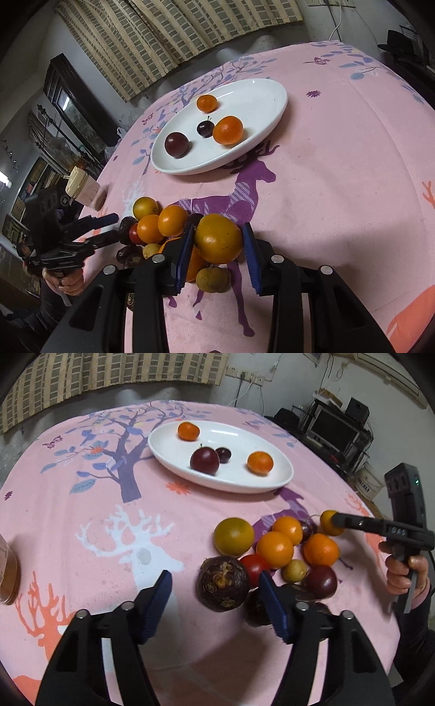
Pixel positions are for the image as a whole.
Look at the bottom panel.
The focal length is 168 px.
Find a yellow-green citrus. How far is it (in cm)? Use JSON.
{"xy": [233, 536], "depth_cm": 14.5}
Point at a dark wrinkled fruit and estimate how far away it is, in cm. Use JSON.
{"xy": [222, 584], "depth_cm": 12.0}
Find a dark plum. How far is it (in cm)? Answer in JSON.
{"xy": [204, 460], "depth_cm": 20.1}
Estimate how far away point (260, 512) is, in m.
0.209
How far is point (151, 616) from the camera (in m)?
0.073
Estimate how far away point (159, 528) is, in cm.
16.4
